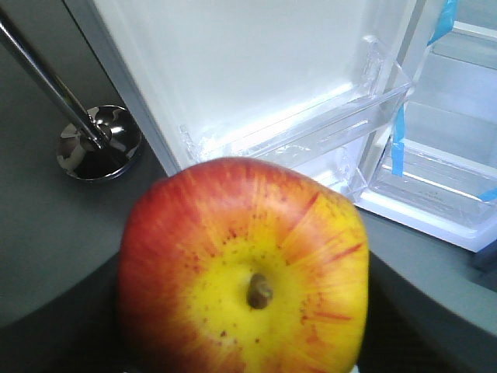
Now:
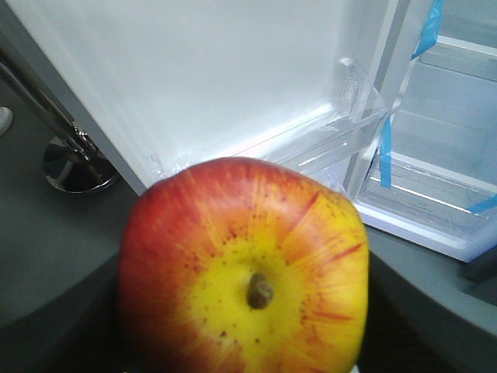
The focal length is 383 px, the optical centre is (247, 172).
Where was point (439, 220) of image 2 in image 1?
[449, 209]
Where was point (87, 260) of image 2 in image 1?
[99, 245]
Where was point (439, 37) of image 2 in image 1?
[455, 23]
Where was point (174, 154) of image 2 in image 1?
[201, 126]
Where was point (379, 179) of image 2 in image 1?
[391, 167]
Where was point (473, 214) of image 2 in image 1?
[484, 202]
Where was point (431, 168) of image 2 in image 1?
[443, 155]
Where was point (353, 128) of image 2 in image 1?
[374, 103]
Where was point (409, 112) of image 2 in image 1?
[420, 103]
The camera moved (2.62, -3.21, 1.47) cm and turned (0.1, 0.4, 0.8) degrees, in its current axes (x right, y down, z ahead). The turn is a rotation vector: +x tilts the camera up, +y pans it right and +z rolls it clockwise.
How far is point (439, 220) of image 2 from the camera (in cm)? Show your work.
In image 1: (449, 209)
Lens distortion: small
Corrected for the turn = (449, 209) rotated by (-0.1, -0.4, -0.8) degrees = (446, 207)
Shift in y = 207 - 220 = -13 px
Pixels from centre = 207 - 172 = 35 px
Depth = (focal length * move down - pixels from centre * move ahead) / shift = (383 * (-3.21) - 35 * 1.47) / (-13) = (-1229.43 - 51.45) / (-13) = -1280.88 / (-13) = 98.5 cm
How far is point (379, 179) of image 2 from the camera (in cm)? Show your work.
In image 1: (391, 167)
Lens distortion: small
Corrected for the turn = (391, 167) rotated by (-0.1, -0.4, -0.8) degrees = (388, 166)
Shift in y = 166 - 179 = -13 px
Pixels from centre = 166 - 172 = -6 px
Depth = (focal length * move down - pixels from centre * move ahead) / shift = (383 * (-3.21) - (-6) * 1.47) / (-13) = (-1229.43 - (-8.82)) / (-13) = -1220.61 / (-13) = 93.9 cm
